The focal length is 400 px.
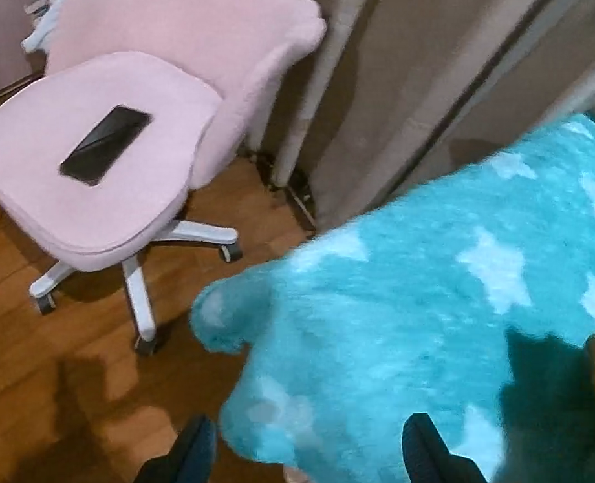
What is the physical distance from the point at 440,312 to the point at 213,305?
0.488ft

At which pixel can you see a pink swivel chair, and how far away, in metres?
(110, 216), 0.516 metres

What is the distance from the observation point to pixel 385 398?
0.170 meters

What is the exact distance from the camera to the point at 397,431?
0.165m

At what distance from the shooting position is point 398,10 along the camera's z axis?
64.2 centimetres

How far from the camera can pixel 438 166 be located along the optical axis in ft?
2.191

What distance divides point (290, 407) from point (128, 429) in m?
0.754

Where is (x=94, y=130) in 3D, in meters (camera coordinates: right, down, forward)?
(-0.330, -0.196, 0.580)

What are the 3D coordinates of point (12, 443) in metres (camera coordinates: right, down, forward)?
(-0.686, 0.433, 0.669)

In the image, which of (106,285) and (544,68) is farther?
(106,285)

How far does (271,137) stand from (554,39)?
2.513 feet

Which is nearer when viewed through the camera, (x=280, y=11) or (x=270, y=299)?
(x=270, y=299)

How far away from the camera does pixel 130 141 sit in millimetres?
584

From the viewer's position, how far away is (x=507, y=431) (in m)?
0.169

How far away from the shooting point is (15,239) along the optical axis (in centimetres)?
92.2

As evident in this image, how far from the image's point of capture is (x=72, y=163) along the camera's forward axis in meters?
0.543

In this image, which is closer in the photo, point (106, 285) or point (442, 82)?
point (442, 82)

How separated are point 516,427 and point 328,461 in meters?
0.106
